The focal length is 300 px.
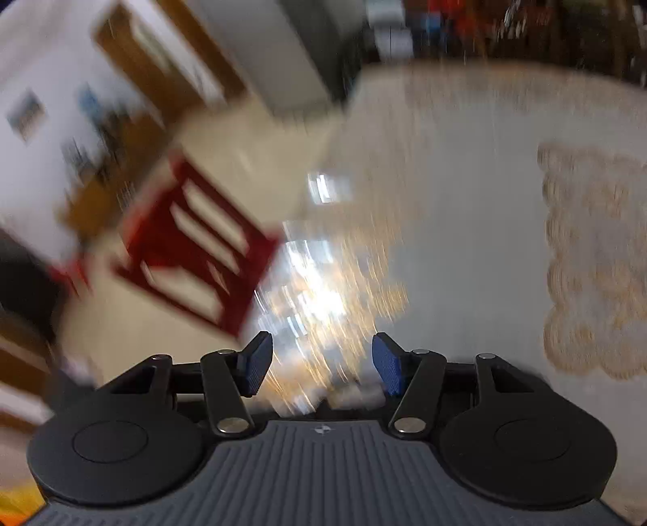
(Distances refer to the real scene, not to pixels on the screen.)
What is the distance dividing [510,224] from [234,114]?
3129mm

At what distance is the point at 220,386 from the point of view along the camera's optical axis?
70 millimetres

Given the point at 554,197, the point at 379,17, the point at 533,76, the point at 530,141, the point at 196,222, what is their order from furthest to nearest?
the point at 379,17, the point at 196,222, the point at 533,76, the point at 530,141, the point at 554,197

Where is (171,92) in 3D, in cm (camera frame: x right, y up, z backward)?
(-195.7, 219.4, -303.5)

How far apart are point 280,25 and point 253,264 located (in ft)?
4.993

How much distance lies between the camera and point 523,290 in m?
0.247

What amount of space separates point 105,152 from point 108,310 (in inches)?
78.65

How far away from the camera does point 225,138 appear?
2.503 m

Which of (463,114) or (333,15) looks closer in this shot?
(463,114)

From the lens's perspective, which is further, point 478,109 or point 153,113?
point 153,113

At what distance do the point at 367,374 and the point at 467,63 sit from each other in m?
0.599

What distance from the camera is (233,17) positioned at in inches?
53.15

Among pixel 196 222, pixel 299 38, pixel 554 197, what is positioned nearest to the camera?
pixel 554 197

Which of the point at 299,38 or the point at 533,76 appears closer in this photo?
the point at 533,76

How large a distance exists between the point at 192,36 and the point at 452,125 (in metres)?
3.012

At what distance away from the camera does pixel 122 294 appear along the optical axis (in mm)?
2006

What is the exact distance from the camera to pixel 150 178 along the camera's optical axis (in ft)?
9.793

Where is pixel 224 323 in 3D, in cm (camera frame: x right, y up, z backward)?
(-29.2, -17.0, -83.5)

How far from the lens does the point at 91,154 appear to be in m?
2.615

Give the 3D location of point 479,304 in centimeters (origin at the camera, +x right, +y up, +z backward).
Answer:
(14.8, -3.8, -26.1)

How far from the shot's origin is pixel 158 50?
2.356m

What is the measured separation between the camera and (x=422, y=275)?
0.994ft

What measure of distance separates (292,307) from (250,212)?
1.504 m
